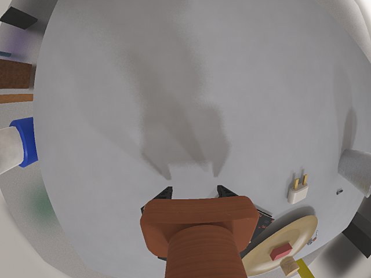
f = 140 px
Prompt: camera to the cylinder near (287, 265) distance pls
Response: 22.8 centimeters

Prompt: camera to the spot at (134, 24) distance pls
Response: 12.6 centimeters

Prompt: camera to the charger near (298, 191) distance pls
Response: 16.8 centimeters

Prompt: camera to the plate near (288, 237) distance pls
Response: 21.5 centimeters

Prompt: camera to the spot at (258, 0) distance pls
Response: 11.9 centimeters

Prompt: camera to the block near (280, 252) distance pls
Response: 20.6 centimeters

